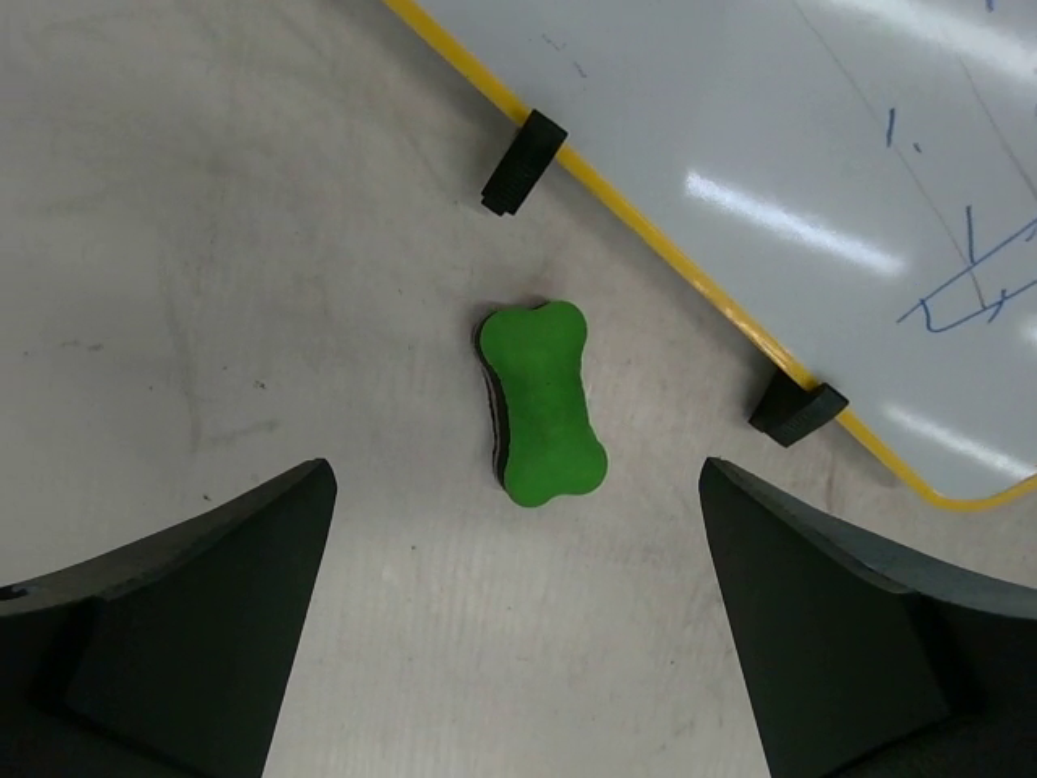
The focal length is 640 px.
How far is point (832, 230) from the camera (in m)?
0.211
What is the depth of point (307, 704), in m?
0.239
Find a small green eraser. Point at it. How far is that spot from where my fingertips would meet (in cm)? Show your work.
Where the fingertips would meet: pixel (515, 472), depth ~ 14.9 cm
Small green eraser: pixel (530, 347), depth ~ 22.4 cm
Forward = object depth - fingertip depth = 22.4 - 14.9 = 7.5 cm
Right of the fingertips ~ 0.5 cm
Down from the fingertips ~ -3.5 cm
Straight-line distance = sqrt(forward**2 + right**2 + down**2) = sqrt(7.5**2 + 0.5**2 + (-3.5)**2) = 8.3 cm
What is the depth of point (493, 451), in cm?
24.5
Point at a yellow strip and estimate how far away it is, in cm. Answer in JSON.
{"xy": [433, 39], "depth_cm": 18.8}
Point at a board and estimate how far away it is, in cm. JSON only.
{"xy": [827, 161], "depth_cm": 19.8}
